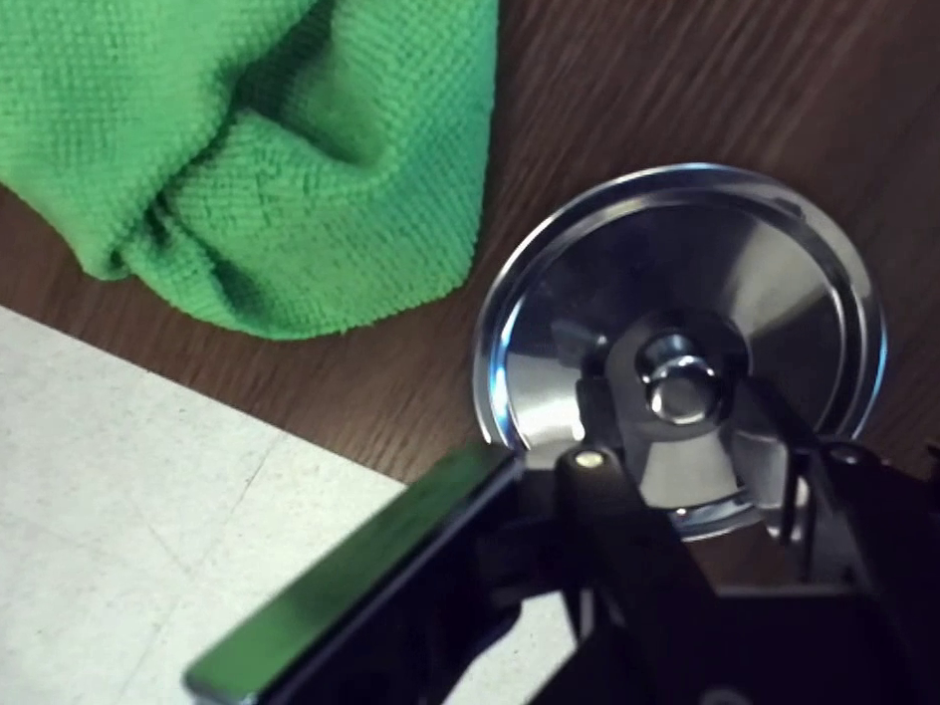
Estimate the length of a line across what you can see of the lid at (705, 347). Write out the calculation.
Actual size: about 9.5 cm
Edges: (510, 257), (863, 420)
Apparent size = sqrt((863 - 510)^2 + (420 - 257)^2) = 389 px
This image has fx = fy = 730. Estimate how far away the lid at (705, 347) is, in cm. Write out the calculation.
Distance from the camera = focal length * actual size / apparent size = 730 * 9.5 / 389 = 17.8 cm
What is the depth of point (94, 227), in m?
0.139
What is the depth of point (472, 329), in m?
0.172
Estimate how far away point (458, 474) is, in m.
0.116
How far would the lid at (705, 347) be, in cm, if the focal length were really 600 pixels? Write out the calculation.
Distance from the camera = focal length * actual size / apparent size = 600 * 9.5 / 389 = 14.7 cm
